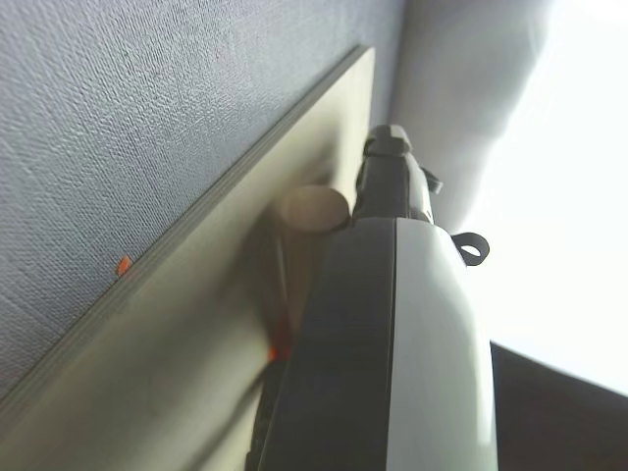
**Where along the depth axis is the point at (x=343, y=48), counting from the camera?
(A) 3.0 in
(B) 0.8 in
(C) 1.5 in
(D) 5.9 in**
D

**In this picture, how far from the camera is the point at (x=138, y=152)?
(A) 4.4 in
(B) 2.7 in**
B

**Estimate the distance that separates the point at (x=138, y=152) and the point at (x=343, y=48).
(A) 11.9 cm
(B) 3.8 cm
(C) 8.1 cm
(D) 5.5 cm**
A

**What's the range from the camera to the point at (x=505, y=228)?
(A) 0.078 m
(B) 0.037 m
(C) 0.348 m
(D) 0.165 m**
C

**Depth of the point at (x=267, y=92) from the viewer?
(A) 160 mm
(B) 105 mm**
B

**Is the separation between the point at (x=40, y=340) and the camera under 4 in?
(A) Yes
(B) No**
A

